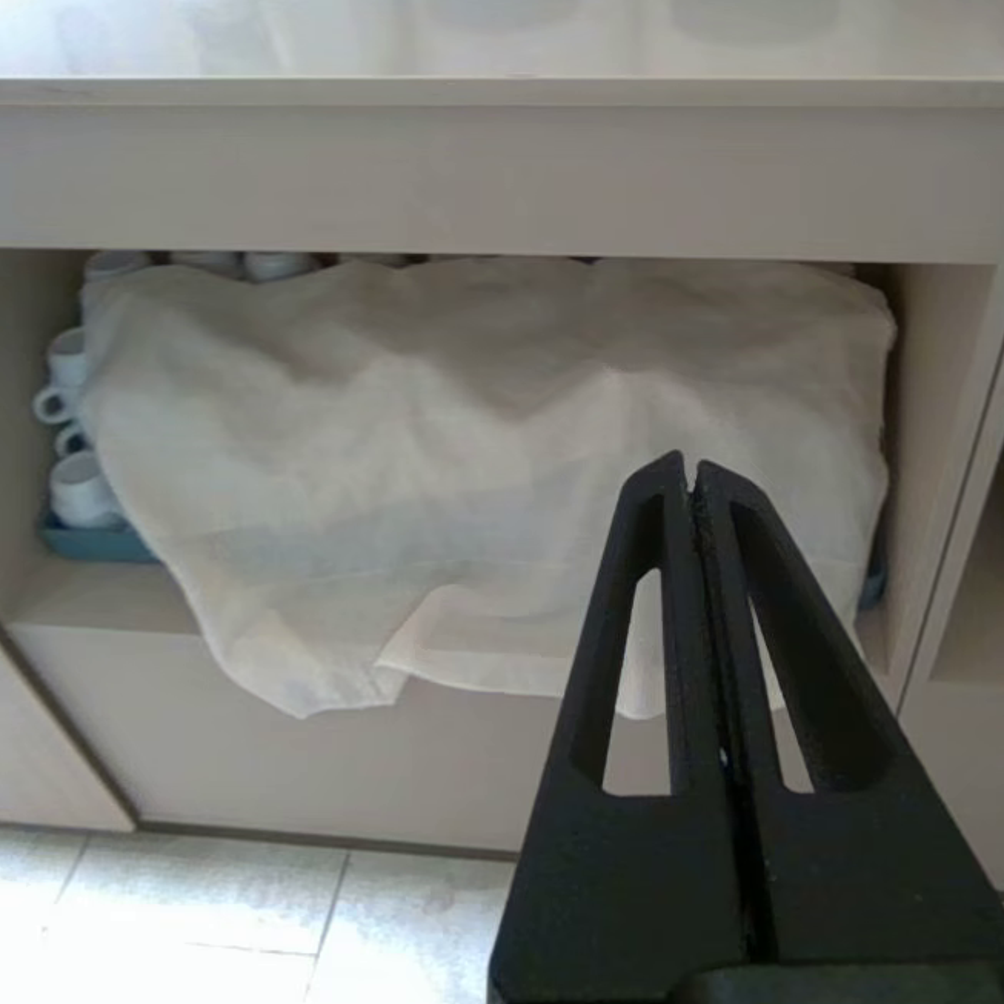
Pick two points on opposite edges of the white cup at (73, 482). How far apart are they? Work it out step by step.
Physical size ~ 7.3 cm
Edge pixels: (62, 458), (96, 527)
Size in pixels = sqrt((96 - 62)**2 + (527 - 458)**2) = 77 px
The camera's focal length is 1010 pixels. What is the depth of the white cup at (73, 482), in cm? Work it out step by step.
Depth = focal length * physical size / size in pixels = 1010 * 7.3 / 77 = 95.8 cm
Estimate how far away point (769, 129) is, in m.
0.518
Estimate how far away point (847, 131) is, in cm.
51.4
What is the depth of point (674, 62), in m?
0.519
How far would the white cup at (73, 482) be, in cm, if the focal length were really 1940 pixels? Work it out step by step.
Depth = focal length * physical size / size in pixels = 1940 * 7.3 / 77 = 183.9 cm
